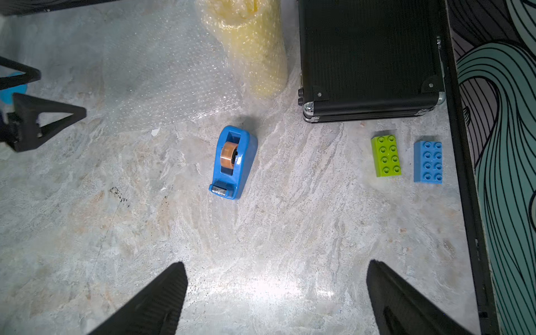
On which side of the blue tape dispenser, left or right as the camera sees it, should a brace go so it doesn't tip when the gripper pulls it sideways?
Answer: right
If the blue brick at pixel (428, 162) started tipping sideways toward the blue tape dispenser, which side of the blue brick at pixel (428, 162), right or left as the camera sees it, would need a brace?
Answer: left
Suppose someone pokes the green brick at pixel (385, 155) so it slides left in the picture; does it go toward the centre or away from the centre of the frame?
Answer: toward the centre
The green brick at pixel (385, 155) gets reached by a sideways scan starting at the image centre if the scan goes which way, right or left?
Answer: right
